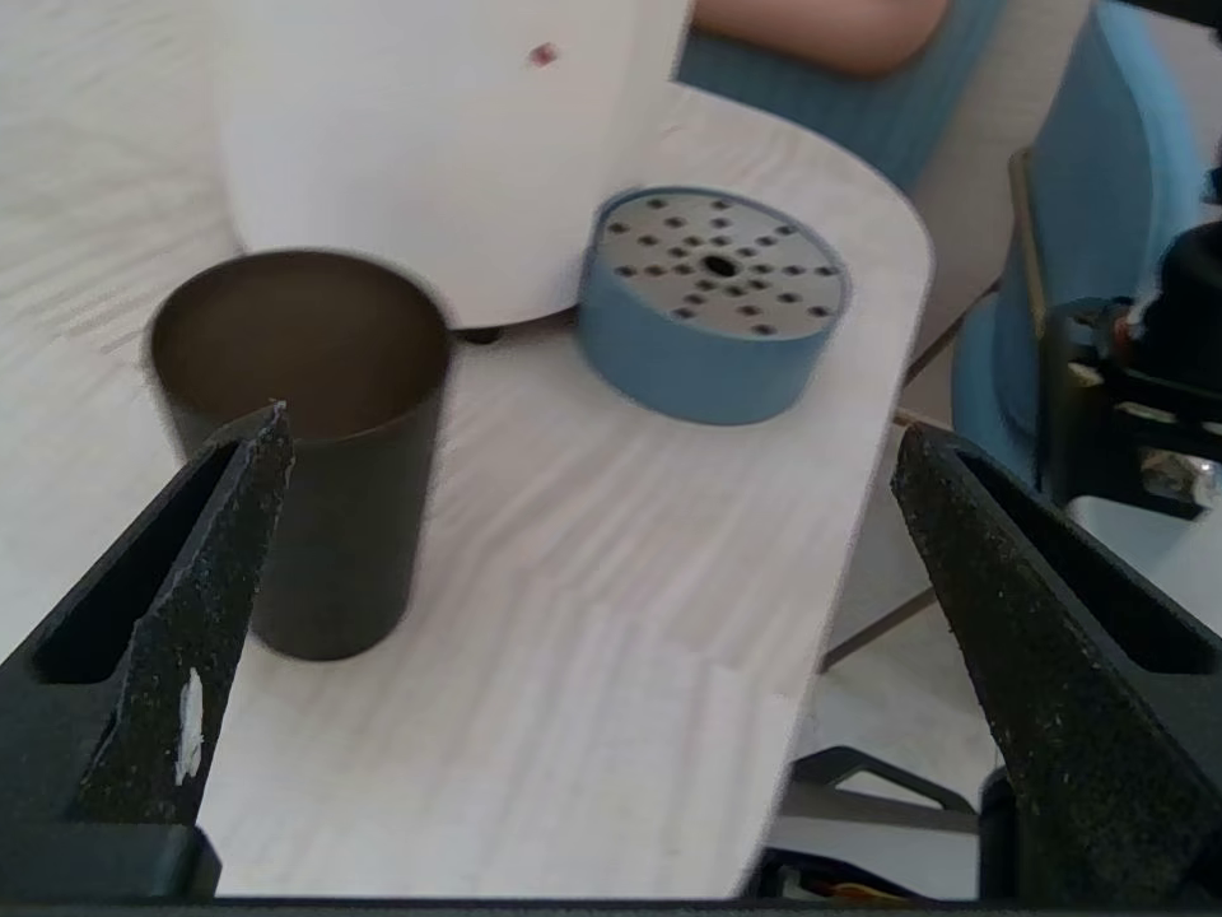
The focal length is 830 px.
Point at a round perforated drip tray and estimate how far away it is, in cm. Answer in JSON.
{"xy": [724, 265], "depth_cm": 39.7}
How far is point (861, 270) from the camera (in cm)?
50.8
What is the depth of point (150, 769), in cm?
8.6
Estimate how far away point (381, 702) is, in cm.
27.7
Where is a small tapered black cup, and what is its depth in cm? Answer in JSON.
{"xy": [306, 329], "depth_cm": 25.6}
